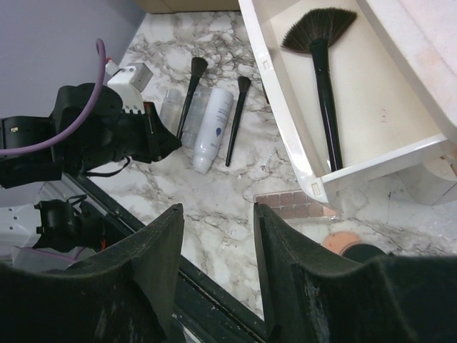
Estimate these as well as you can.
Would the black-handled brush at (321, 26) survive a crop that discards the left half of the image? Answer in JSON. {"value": "yes"}
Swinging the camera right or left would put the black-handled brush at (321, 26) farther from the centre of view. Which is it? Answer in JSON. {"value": "left"}
